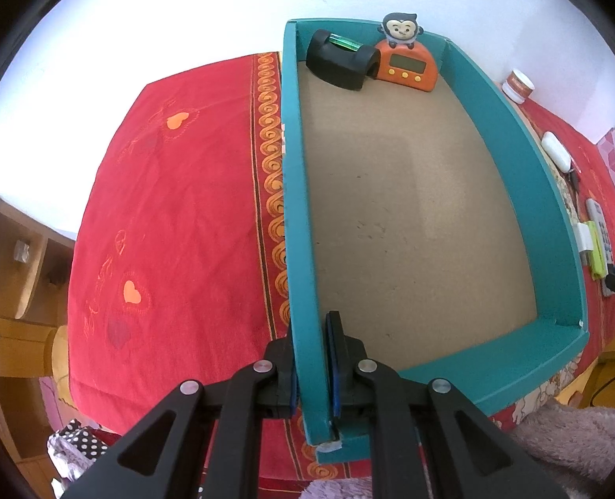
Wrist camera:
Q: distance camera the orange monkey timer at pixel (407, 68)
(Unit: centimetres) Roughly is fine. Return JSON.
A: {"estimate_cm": 17}
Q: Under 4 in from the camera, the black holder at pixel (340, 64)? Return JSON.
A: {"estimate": false}
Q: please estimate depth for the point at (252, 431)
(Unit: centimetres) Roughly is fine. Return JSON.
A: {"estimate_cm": 5}
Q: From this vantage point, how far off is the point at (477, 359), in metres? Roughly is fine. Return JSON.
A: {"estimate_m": 0.11}
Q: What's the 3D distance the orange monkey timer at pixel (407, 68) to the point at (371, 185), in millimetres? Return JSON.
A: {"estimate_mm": 139}
